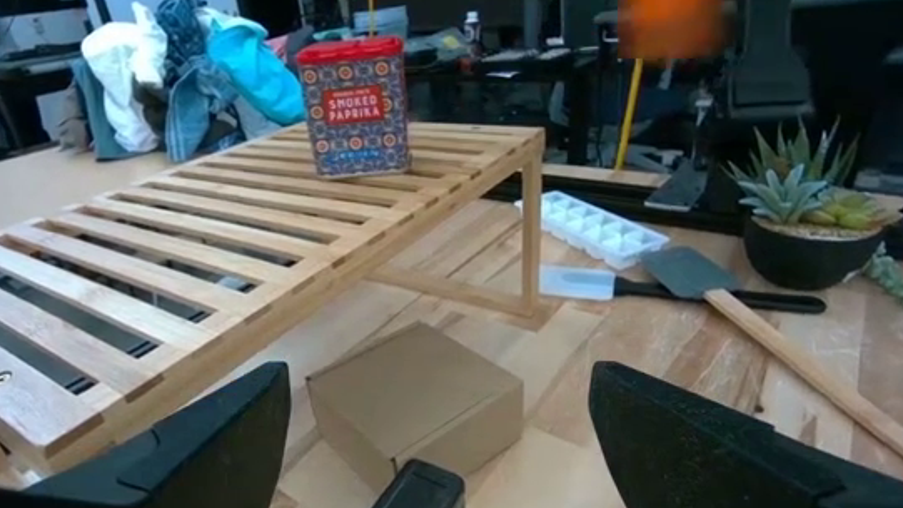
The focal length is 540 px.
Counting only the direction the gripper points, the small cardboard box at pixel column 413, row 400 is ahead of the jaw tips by 216 mm.
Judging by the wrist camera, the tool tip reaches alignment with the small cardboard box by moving down.
